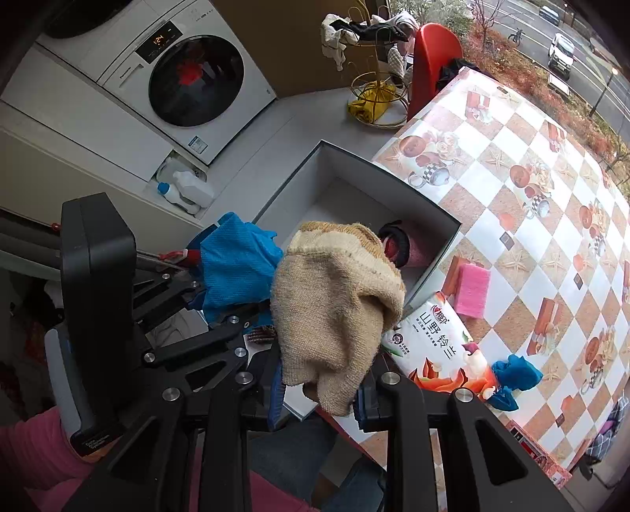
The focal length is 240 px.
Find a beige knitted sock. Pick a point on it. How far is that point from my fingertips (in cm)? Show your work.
Where the fingertips would meet: at (319, 336), depth: about 12.9 cm
Beige knitted sock: at (338, 303), depth: about 8.6 cm
Ahead = object depth - fingertip depth = 8.6 - 12.9 = -4.3 cm
Right of the fingertips: about 0.6 cm
Down from the fingertips: about -2.4 cm
Straight-line distance = sqrt(ahead^2 + right^2 + down^2) = sqrt((-4.3)^2 + 0.6^2 + (-2.4)^2) = 5.0 cm
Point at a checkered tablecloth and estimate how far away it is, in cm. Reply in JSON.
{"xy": [511, 188], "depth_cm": 29.1}
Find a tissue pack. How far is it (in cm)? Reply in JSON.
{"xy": [440, 346], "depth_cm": 23.7}
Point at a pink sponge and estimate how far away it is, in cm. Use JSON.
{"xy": [470, 289], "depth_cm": 27.8}
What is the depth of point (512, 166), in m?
0.293
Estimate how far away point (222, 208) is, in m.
1.155
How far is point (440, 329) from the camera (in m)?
0.242
